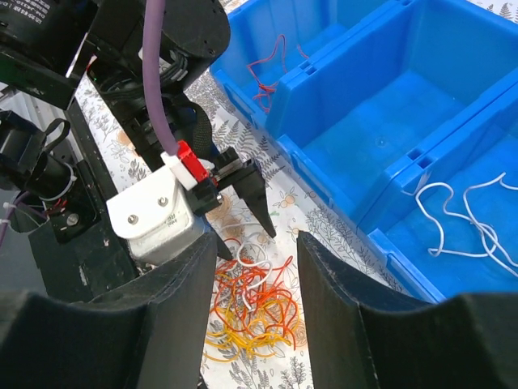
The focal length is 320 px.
Query: Advance the TCP 9 centimetres along its approach direction: would it remain short of the blue bin at pixel [481, 150]?
Result: yes
Query: Is the gripper to the left of the blue bin at pixel [481, 150] in the image?
Result: yes
